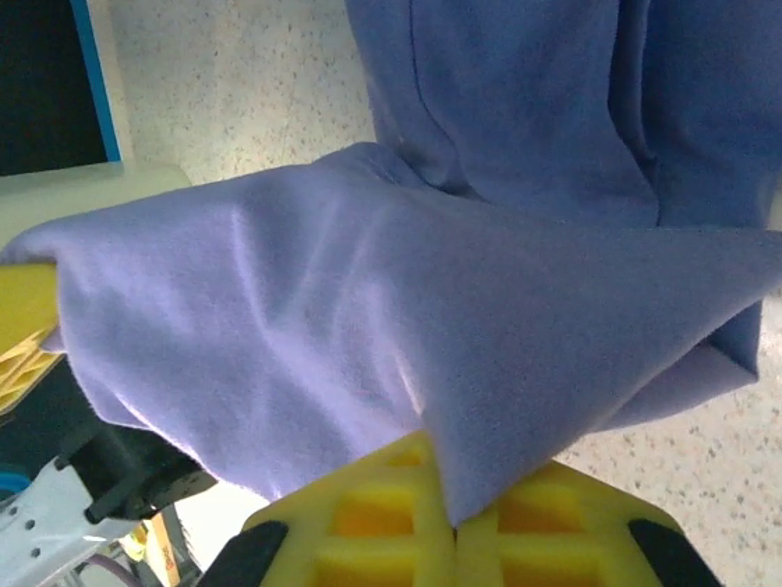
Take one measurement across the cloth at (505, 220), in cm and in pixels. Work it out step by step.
Real size ≈ 22.4 cm
Edge pixels: (64, 220), (765, 220)
Size in the image = 765 - 64 = 701 px
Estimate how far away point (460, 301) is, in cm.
9.8
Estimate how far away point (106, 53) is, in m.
0.50
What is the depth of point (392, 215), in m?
0.13
